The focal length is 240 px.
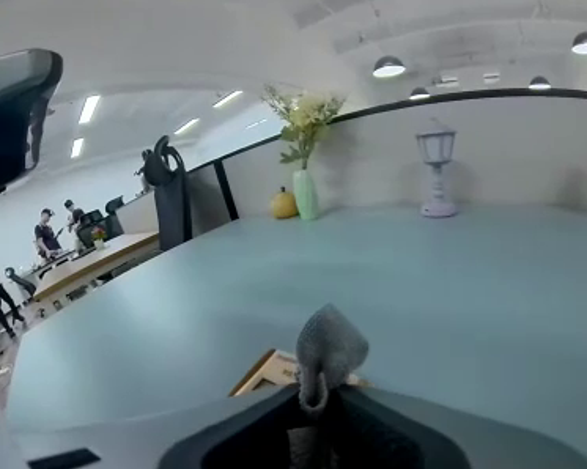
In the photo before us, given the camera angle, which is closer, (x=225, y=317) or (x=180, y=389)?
(x=180, y=389)

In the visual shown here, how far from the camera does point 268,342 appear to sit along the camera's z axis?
21.7cm

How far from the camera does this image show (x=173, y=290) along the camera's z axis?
410 mm

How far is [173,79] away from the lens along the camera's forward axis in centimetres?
237.7

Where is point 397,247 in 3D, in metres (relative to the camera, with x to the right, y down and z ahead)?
(0.157, 0.018, 0.339)

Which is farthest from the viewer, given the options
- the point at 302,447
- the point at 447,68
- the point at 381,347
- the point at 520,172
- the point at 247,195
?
the point at 447,68

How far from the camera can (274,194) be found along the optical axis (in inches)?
33.23

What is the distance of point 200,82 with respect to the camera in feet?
8.656

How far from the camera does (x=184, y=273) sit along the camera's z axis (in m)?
0.484

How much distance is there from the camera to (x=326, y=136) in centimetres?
64.5

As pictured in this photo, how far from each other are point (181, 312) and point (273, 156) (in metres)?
0.601

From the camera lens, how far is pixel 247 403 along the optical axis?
0.246 ft

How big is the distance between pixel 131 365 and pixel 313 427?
10.04 inches

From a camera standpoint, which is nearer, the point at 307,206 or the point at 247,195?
the point at 307,206

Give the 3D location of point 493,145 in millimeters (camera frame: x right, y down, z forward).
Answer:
(421, -207, 400)

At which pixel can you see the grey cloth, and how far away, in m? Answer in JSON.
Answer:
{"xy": [329, 345], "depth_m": 0.093}

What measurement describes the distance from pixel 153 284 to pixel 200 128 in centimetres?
682.0

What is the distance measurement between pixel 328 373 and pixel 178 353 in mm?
215
